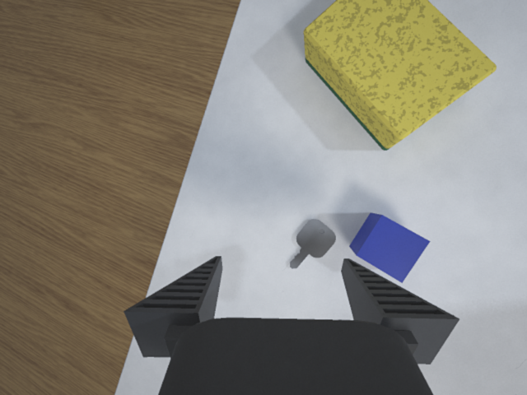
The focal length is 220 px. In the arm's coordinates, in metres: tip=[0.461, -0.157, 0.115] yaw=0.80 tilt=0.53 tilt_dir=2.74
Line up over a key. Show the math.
Key: at (313, 242)
Where the gripper would land: (292, 243)
Offset right in the picture ≈ 0.018 m
Offset up in the picture ≈ 0.003 m
Picture right, in the arm's axes = (cos(yaw), sin(yaw)) = (cos(0.80), sin(0.80)) = (0.697, 0.717)
Picture up, in the arm's axes = (-sin(yaw), cos(yaw)) = (-0.717, 0.697)
Move = offset right × picture right + offset up × picture up = 0.018 × (0.697, 0.717) + 0.003 × (-0.717, 0.697) = (0.010, 0.015) m
New position = tip + move = (0.461, -0.157) + (0.010, 0.015) = (0.471, -0.142) m
Length of the move = √(0.010² + 0.015²) = 0.018 m
Lined up to begin with (within 0.02 m)? 0.018 < 0.02, so yes
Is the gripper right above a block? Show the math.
Block: at (388, 246)
Where the gripper would land: (292, 243)
Offset right in the picture ≈ 0.067 m
Offset up in the picture ≈ 0.007 m
Picture right, in the arm's axes = (cos(yaw), sin(yaw)) = (cos(0.80), sin(0.80)) = (0.697, 0.717)
Picture up, in the arm's axes = (-sin(yaw), cos(yaw)) = (-0.717, 0.697)
Move = offset right × picture right + offset up × picture up = 0.067 × (0.697, 0.717) + 0.007 × (-0.717, 0.697) = (0.042, 0.053) m
New position = tip + move = (0.461, -0.157) + (0.042, 0.053) = (0.503, -0.104) m
Length of the move = √(0.042² + 0.053²) = 0.068 m
Lined up (within 0.02 m)? 0.068 ≥ 0.02, so no
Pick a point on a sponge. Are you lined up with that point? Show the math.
Sponge: at (393, 62)
Where the gripper would land: (292, 243)
Offset right in the picture ≈ 0.068 m
Offset up in the picture ≈ 0.129 m
Picture right, in the arm's axes = (cos(yaw), sin(yaw)) = (cos(0.80), sin(0.80)) = (0.697, 0.717)
Picture up, in the arm's axes = (-sin(yaw), cos(yaw)) = (-0.717, 0.697)
Move = offset right × picture right + offset up × picture up = 0.068 × (0.697, 0.717) + 0.129 × (-0.717, 0.697) = (-0.045, 0.139) m
New position = tip + move = (0.461, -0.157) + (-0.045, 0.139) = (0.416, -0.018) m
Length of the move = √((-0.045)² + 0.139²) = 0.146 m
Lined up (within 0.02 m)? 0.146 ≥ 0.02, so no
